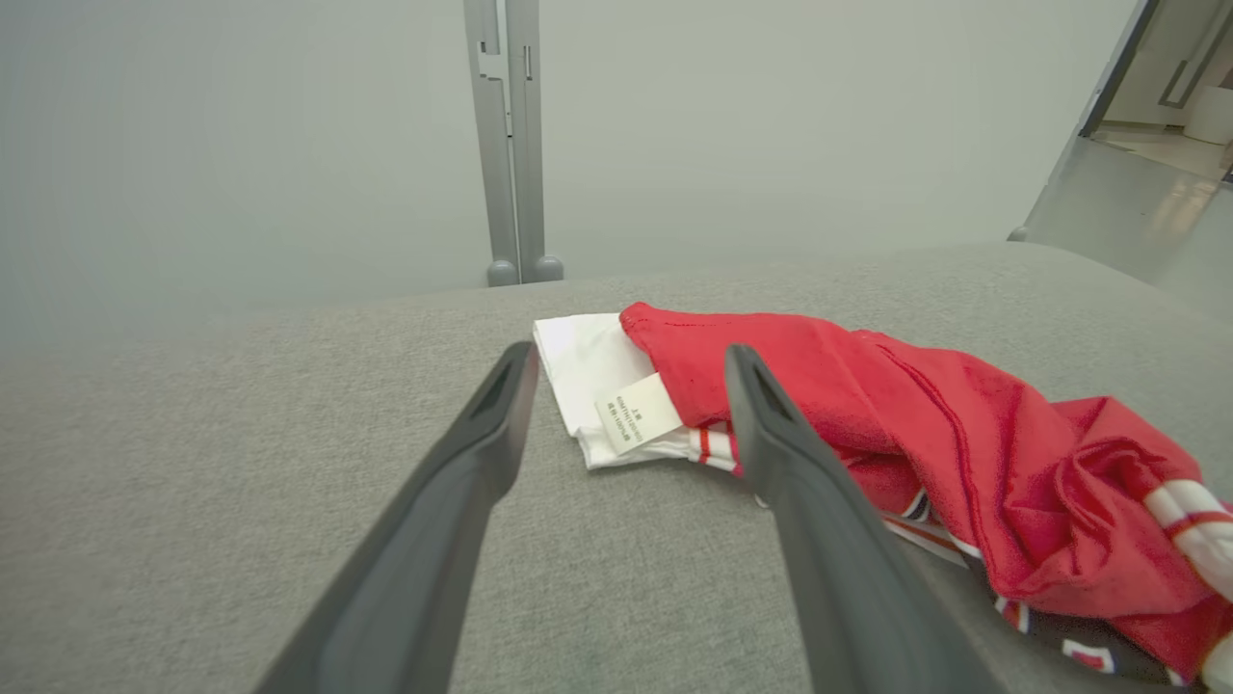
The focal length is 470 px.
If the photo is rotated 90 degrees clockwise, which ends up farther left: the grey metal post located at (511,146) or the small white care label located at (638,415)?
The small white care label

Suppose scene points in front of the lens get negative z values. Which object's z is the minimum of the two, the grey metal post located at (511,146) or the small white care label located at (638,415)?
The grey metal post

